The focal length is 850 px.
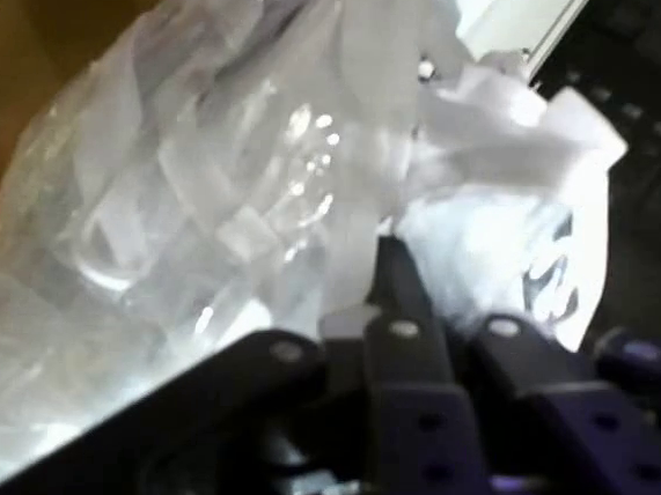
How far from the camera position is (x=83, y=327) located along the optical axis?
191 mm

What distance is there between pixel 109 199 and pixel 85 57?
0.623m

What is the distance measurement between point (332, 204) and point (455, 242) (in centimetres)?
2.6

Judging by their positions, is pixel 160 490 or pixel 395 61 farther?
pixel 395 61

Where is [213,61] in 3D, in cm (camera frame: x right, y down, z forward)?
(-2.5, -4.0, 18.1)

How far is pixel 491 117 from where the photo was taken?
178mm

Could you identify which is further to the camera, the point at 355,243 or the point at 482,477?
the point at 355,243

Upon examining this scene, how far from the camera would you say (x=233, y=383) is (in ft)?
0.371

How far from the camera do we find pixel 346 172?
0.576 feet

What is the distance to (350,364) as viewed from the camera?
0.128 meters

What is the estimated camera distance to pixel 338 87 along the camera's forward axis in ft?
0.578

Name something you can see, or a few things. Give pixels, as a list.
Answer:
- white-handled clear plastic umbrella [205, 179]

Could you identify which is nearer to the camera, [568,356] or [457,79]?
[568,356]

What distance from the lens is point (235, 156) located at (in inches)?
7.01

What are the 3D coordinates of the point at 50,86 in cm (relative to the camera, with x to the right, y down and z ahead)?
(-26.0, -15.0, 76.4)

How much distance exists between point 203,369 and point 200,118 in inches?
3.05

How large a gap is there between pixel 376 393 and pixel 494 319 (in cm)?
3.5

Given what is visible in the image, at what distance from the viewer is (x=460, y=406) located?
10.4 centimetres
